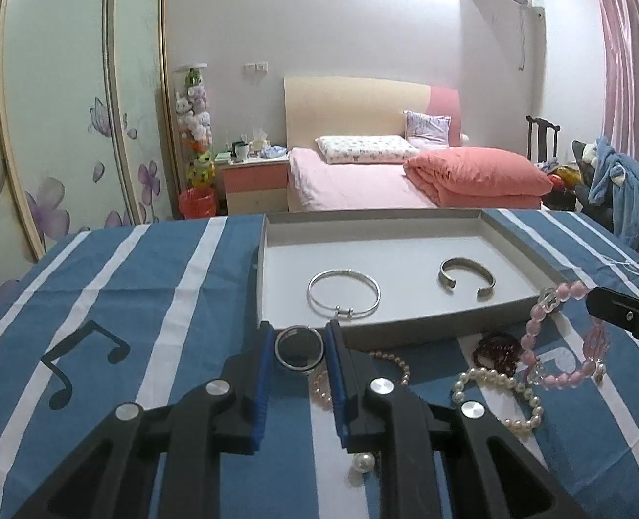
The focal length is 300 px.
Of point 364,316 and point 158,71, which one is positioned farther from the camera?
point 158,71

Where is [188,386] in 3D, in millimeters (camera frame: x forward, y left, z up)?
(193, 95, -95)

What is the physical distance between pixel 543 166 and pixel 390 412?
2801 millimetres

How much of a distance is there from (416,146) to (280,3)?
4.903 feet

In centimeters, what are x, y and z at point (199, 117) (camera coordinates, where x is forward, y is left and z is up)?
(177.1, 80.8, 97.6)

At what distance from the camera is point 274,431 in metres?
0.170

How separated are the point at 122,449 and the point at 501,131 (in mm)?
3253

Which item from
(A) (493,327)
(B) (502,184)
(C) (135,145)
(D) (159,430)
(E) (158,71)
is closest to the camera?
(D) (159,430)

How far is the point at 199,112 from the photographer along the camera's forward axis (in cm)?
176.4

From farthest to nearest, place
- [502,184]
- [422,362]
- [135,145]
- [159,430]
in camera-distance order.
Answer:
[135,145], [502,184], [422,362], [159,430]

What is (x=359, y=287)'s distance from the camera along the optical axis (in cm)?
30.3

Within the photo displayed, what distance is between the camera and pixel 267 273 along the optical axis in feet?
1.051

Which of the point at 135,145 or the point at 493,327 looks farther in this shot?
the point at 135,145

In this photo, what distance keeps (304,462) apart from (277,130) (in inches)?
89.40

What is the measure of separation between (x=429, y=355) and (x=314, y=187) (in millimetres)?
1323

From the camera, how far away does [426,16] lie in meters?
1.764

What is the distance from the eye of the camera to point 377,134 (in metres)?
2.175

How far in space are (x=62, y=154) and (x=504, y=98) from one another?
333.5 cm

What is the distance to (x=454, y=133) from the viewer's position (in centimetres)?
222.2

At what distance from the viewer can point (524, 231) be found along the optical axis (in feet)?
1.420

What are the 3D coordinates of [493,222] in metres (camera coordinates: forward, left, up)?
(0.385, -0.256, 0.053)

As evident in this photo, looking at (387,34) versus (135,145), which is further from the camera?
(387,34)

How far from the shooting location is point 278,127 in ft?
6.904
